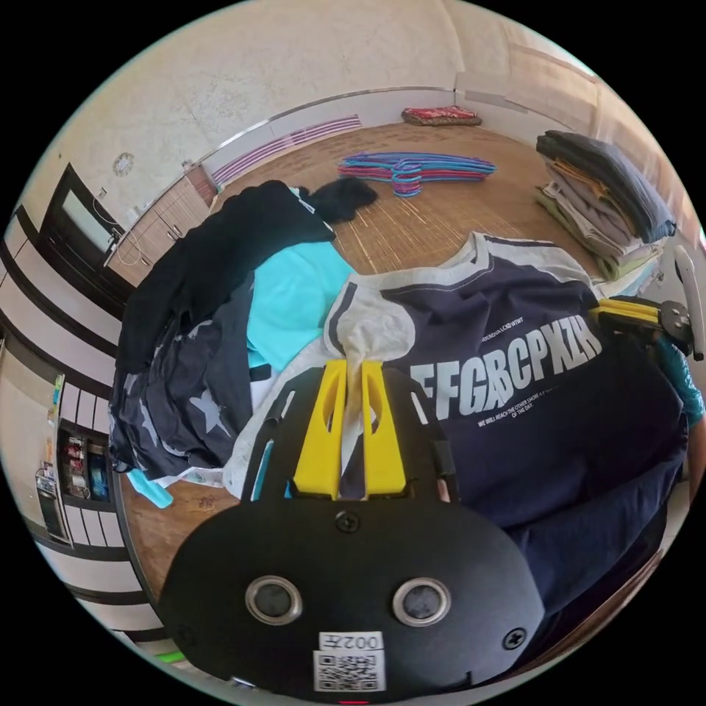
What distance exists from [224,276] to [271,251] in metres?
0.09

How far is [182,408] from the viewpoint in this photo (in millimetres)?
226

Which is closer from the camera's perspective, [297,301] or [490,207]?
[297,301]

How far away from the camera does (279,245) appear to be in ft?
0.96

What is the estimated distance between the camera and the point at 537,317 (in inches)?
8.25

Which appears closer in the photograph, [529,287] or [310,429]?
[310,429]

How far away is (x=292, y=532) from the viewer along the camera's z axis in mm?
42

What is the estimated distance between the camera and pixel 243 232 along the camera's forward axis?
320mm

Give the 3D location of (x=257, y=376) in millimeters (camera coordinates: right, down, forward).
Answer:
(-111, 21, 217)

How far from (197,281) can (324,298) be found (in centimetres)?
27.7

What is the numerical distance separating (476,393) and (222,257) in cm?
45.3

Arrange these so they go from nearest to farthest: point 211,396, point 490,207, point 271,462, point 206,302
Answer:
point 271,462
point 211,396
point 206,302
point 490,207

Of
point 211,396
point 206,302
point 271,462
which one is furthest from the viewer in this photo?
point 206,302

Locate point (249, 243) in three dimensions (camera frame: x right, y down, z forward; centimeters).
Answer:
(-18.7, -20.2, 30.4)

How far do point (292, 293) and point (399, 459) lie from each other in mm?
249

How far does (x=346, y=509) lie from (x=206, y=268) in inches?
17.69

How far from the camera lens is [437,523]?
0.143 feet

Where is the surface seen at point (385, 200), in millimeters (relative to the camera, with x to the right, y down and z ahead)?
(73, -390, 425)

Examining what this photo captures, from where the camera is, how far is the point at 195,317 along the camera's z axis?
260mm

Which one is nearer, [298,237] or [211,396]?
[211,396]

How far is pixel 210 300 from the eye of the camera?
0.28 metres

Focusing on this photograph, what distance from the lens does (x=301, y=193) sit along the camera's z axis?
18.23 inches

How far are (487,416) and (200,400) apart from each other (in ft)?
1.14
